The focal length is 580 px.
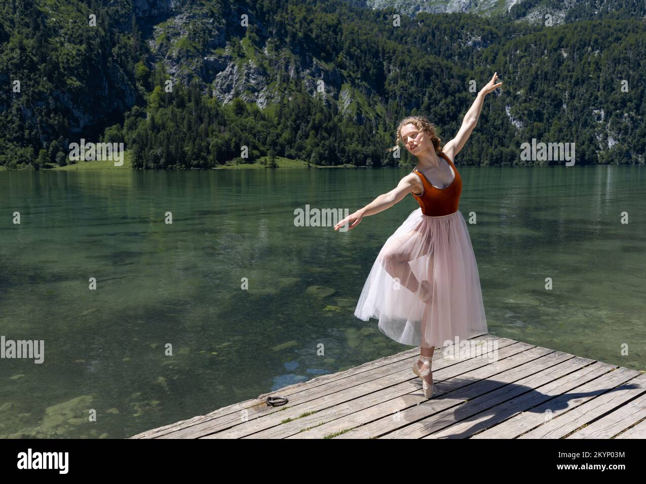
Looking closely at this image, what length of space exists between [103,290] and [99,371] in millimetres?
7339

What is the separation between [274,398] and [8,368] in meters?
7.15

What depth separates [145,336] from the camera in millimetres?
13651

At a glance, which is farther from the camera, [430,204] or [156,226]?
[156,226]

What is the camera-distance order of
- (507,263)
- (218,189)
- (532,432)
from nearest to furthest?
1. (532,432)
2. (507,263)
3. (218,189)

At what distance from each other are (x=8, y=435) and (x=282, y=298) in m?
9.22

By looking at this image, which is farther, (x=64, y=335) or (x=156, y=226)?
(x=156, y=226)

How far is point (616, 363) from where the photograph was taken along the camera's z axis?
1194cm

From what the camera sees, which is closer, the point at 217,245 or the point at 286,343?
the point at 286,343

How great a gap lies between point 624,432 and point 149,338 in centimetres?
1020

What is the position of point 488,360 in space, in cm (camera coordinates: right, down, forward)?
(260, 187, 913)

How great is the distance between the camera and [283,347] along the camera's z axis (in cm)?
1307

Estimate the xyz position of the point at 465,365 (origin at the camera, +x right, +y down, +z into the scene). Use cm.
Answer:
(218, 189, 891)

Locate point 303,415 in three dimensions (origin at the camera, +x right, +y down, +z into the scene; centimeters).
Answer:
(-23, 212, 706)

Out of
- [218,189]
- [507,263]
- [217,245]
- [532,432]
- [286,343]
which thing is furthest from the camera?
[218,189]

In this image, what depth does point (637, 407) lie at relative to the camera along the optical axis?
7.24 m

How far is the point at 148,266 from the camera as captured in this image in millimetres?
22542

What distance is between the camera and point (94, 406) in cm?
1007

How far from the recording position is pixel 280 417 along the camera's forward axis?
7030mm

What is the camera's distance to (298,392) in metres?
7.94

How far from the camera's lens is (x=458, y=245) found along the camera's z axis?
741 cm

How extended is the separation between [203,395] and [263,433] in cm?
433
